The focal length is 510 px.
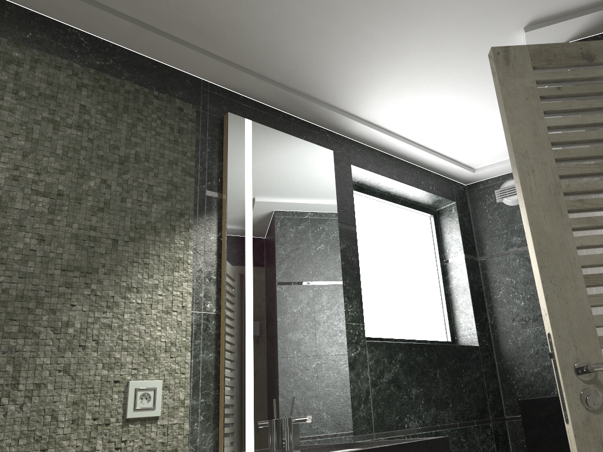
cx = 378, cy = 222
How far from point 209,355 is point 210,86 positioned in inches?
52.1

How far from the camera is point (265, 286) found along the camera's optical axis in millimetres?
2376

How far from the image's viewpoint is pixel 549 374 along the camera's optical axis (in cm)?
340

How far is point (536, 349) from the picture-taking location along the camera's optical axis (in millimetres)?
3481

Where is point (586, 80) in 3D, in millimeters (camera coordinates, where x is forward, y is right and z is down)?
(1962, 794, -539)

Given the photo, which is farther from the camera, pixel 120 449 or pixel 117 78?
pixel 117 78

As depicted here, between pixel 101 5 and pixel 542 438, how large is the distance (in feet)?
10.5

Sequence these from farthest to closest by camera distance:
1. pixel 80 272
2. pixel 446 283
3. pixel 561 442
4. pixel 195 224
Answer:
1. pixel 446 283
2. pixel 561 442
3. pixel 195 224
4. pixel 80 272

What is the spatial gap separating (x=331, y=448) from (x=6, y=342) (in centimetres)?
136

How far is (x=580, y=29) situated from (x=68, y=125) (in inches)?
90.8

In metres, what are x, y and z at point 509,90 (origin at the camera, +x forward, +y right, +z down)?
(1.91, 0.49, -0.49)

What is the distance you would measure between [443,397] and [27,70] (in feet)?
8.61

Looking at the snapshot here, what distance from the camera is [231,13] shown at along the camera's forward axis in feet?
7.28

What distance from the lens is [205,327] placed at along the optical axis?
216 cm

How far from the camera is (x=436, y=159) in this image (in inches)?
142

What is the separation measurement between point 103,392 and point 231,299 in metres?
0.60

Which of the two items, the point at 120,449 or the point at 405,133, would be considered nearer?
the point at 120,449

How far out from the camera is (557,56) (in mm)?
1975

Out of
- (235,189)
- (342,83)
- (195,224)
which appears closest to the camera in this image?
(195,224)

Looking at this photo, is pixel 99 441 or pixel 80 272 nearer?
pixel 99 441

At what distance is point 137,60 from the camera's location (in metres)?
2.33

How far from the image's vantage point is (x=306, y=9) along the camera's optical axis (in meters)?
2.24

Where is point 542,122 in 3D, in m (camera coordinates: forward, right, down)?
(1.87, 0.59, -0.36)
